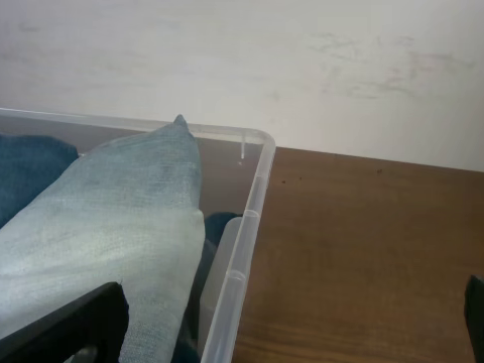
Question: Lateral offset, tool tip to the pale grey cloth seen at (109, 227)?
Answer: 11.1 centimeters left.

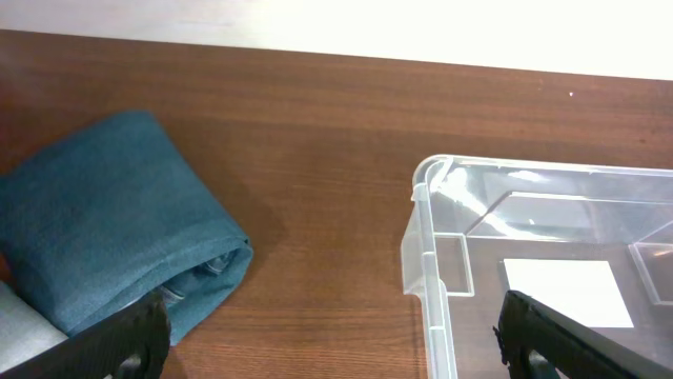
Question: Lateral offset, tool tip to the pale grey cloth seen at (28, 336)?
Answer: 24.6 centimeters left.

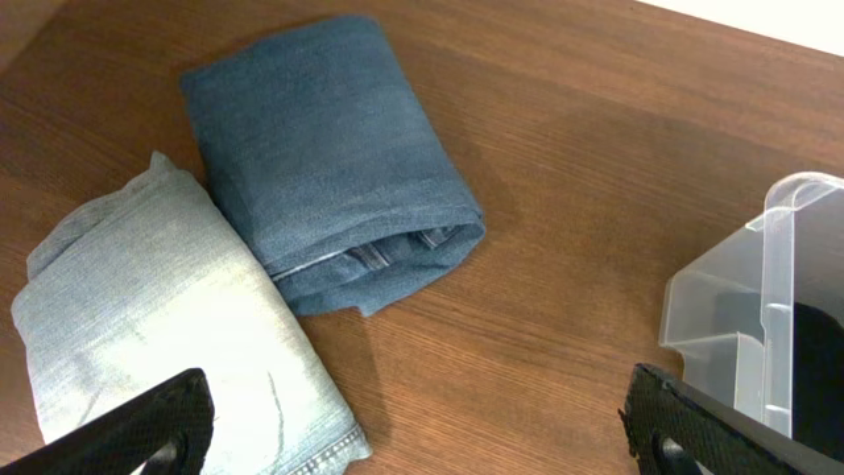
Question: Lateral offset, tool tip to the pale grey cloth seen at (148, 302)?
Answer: 18.5 centimeters left.

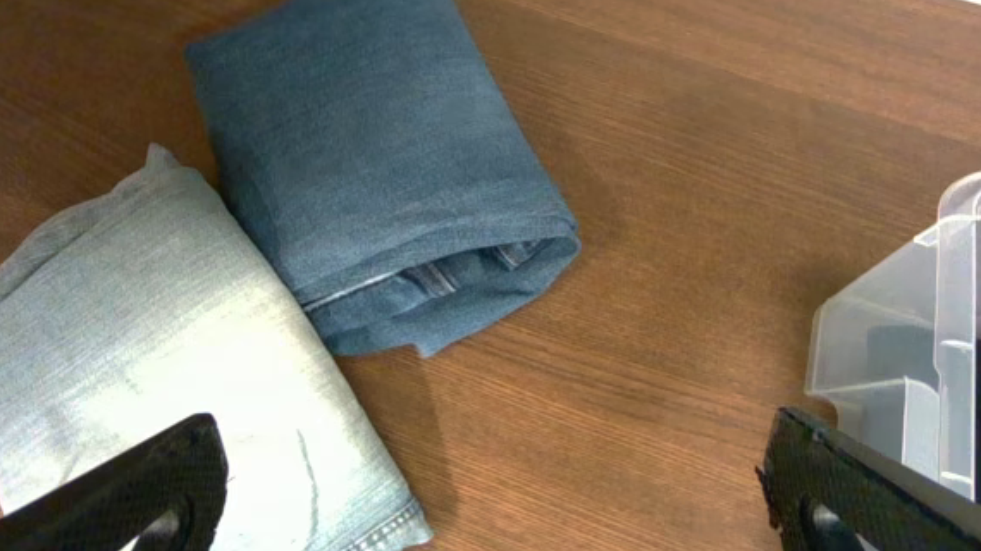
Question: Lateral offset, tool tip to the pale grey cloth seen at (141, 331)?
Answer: 18.6 centimeters left.

